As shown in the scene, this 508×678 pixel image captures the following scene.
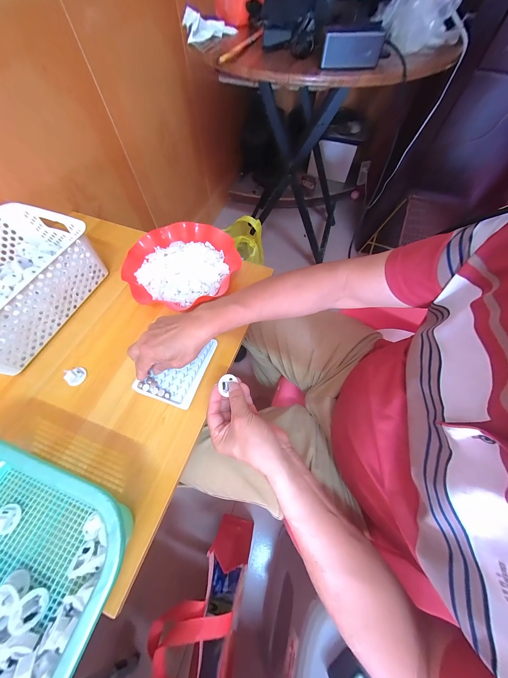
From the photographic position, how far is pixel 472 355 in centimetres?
20.8

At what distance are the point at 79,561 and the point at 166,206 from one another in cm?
126.3

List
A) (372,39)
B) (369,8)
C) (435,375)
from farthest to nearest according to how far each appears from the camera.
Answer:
(369,8) > (372,39) > (435,375)

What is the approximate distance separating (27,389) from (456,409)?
61.7 centimetres

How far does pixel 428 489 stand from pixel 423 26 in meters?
0.976

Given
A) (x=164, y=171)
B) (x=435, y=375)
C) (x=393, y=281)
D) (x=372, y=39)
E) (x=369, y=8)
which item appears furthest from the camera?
(x=164, y=171)

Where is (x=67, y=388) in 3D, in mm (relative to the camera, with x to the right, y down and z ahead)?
(-330, 87, 387)

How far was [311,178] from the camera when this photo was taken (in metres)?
1.438

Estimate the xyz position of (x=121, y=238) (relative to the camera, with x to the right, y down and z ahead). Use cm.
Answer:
(-34.1, -25.8, 56.5)

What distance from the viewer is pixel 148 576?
60.6 centimetres

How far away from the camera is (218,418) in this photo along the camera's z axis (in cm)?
31.3

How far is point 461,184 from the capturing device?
898 mm

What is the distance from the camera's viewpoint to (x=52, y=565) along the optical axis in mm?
278

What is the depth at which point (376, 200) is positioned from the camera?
1036 mm

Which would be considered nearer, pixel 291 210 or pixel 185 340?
pixel 185 340

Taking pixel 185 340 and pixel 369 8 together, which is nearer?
pixel 185 340

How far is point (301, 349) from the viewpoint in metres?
0.512

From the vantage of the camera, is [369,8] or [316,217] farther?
[316,217]

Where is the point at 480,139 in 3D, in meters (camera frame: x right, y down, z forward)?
(0.800, -0.706, 0.774)

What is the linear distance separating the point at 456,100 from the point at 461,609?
125.0 cm

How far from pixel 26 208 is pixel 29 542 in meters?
0.572

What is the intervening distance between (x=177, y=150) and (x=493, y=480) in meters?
1.334

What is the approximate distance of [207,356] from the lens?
0.397 m
